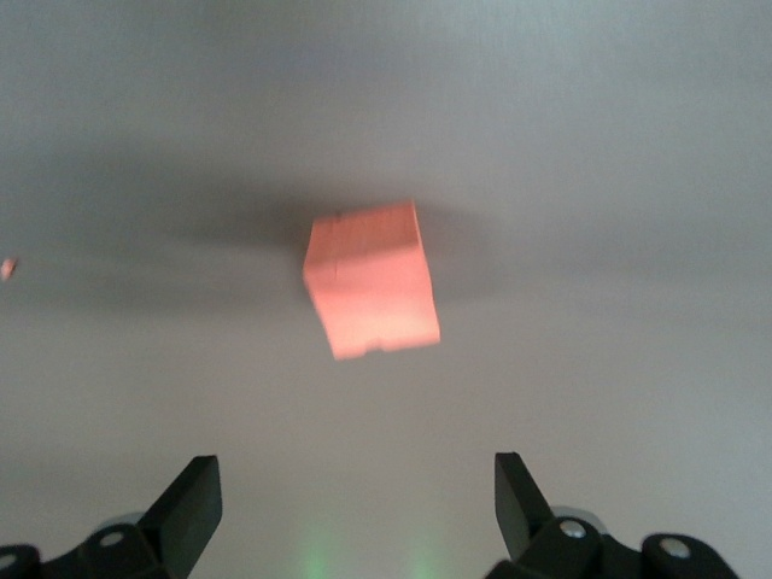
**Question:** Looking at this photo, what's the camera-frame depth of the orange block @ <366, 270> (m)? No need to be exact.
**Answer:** 0.24 m

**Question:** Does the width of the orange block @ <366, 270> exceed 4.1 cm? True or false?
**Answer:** true

